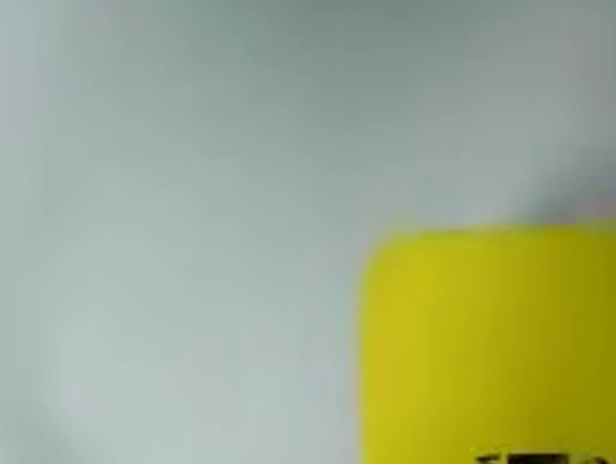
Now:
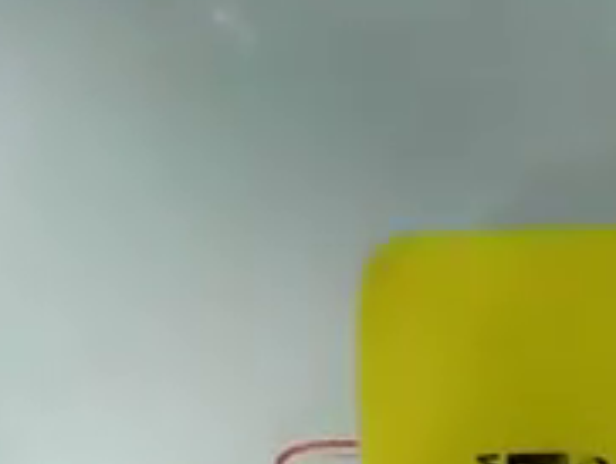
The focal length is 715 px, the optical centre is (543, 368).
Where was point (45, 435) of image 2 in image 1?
[463, 25]
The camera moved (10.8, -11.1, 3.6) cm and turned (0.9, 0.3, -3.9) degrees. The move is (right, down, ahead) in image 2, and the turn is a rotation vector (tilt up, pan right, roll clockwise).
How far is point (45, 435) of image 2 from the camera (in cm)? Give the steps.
In image 1: (463, 25)
Lens distortion: too large to triangulate
Estimated depth ≈ 14.7 cm
